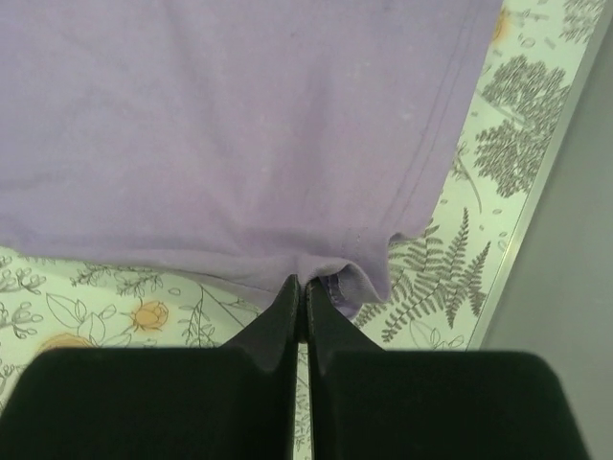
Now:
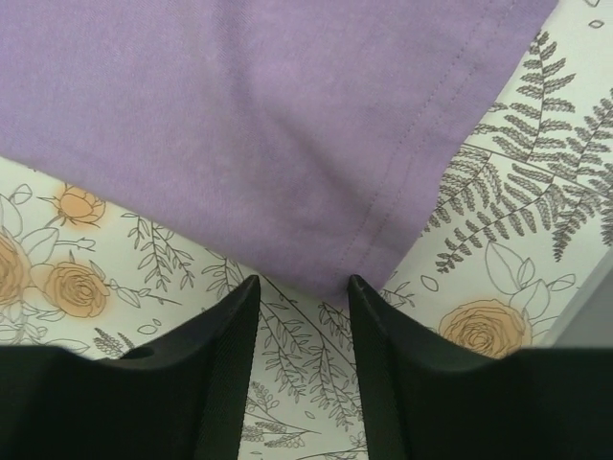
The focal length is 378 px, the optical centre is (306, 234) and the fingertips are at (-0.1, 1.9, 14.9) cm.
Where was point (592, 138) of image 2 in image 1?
[455, 257]
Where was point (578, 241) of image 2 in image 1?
[460, 315]
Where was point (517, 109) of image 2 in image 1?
[414, 244]
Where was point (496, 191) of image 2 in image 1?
[410, 289]
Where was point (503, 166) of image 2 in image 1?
[411, 275]
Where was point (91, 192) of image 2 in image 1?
[159, 304]
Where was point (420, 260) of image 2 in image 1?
[371, 335]
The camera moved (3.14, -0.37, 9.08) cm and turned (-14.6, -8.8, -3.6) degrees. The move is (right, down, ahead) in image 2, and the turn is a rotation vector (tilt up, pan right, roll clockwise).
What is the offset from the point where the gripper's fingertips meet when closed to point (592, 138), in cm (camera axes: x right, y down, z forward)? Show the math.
Same point in image 1: (455, 257)
Lens distortion: small
With the camera's turn undone = (455, 257) rotated by (14.6, 8.8, 3.6) degrees = (531, 170)
Shift in x = 531 - 592 = -61 px
Pixels from centre = 531 - 306 = 225 px
Depth = (focal length * move right - pixels from centre * move ahead) / shift = (378 * 3.14 - 225 * 9.08) / (-61) = (1186.92 - 2043) / (-61) = -856.08 / (-61) = 14.0 cm
Right of the camera ≈ 10.8 cm
Down from the camera ≈ -3.6 cm
From the fingertips = (right, down, depth) - fingertips = (10.8, -3.6, 14.0) - (-0.1, 1.9, 14.9) = (10.9, -5.5, -0.9) cm
Between the fingers? no
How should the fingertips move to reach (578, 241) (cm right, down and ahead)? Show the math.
Same point in image 1: (460, 315)
Lens distortion: small
With the camera's turn undone = (460, 315) rotated by (14.6, 8.8, 3.6) degrees = (525, 232)
Shift in x = 525 - 578 = -53 px
Pixels from centre = 525 - 306 = 219 px
Depth = (focal length * move right - pixels from centre * move ahead) / shift = (378 * 3.14 - 219 * 9.08) / (-53) = (1186.92 - 1988.52) / (-53) = -801.6 / (-53) = 15.1 cm
Right of the camera = (x - centre x) * depth / focal length = (578 - 306) * 15.1 / 378 = 10.9 cm
Down from the camera = (y - centre y) * depth / focal length = (241 - 234) * 15.1 / 378 = 0.3 cm
From the fingertips = (right, down, depth) - fingertips = (10.9, 0.3, 15.1) - (-0.1, 1.9, 14.9) = (11.0, -1.6, 0.2) cm
Between the fingers? no
